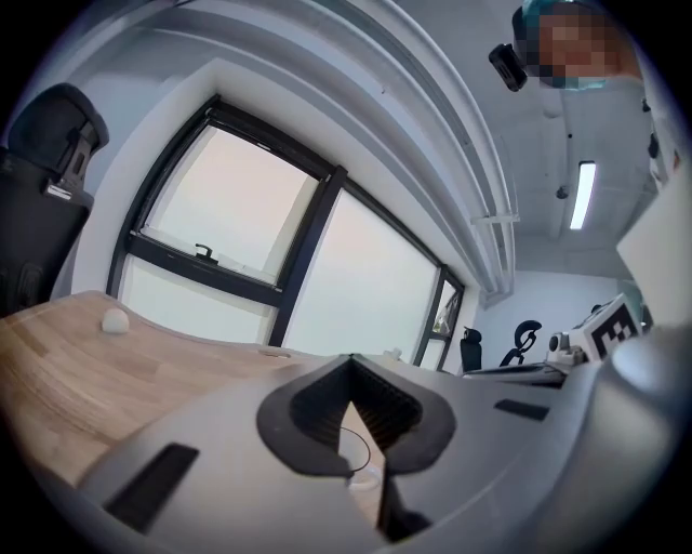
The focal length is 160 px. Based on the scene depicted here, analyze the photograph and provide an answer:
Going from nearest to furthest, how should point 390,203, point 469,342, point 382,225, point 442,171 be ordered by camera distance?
point 442,171
point 390,203
point 382,225
point 469,342

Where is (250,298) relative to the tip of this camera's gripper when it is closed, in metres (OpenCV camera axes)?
(-0.485, 0.054, 0.620)

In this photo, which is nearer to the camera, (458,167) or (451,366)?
(458,167)

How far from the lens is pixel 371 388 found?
0.075 metres

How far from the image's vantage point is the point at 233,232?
70.5 centimetres

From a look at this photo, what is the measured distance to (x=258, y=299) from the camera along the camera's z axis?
2.468 ft

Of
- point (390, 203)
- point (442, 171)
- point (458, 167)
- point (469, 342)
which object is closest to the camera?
point (458, 167)

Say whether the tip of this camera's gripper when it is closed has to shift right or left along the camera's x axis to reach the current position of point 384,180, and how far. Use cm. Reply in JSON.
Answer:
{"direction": "right", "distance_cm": 22.1}

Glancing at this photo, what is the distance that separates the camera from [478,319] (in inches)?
89.41

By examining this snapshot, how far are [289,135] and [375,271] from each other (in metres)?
1.085

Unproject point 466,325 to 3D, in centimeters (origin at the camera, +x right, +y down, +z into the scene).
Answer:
(175.8, 72.2, 204.6)

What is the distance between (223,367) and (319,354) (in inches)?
31.05

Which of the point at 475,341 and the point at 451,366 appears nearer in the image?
the point at 475,341

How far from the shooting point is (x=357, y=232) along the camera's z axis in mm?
1136

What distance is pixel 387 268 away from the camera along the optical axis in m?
1.329

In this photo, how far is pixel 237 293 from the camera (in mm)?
695

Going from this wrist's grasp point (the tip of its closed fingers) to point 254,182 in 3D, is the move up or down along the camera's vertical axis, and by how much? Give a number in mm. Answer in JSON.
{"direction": "up", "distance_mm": 554}

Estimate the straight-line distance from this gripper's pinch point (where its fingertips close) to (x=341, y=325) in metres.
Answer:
1.039

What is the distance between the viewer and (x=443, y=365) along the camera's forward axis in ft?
6.777

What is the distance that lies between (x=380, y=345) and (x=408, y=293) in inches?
21.94

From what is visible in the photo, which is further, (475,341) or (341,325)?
(475,341)

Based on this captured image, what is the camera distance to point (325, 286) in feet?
3.361

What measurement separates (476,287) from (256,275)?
2757mm

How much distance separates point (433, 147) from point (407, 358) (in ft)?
6.107

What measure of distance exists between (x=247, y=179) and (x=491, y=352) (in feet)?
12.759

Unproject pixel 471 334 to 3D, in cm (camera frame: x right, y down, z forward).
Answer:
(129.0, 60.8, 139.8)

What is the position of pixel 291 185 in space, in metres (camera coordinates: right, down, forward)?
(-0.322, -0.523, 0.840)
